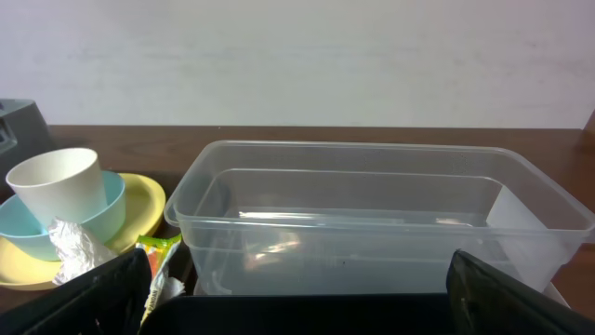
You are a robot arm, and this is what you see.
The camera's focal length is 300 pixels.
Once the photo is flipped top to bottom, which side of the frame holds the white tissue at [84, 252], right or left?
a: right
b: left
b: left
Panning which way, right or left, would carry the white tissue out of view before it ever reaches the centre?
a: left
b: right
b: right
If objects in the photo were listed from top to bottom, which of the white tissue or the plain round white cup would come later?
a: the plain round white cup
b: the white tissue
b: the white tissue
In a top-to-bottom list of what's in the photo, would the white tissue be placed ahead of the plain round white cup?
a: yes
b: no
b: no
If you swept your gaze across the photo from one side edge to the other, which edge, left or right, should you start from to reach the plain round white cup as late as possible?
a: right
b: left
a: right
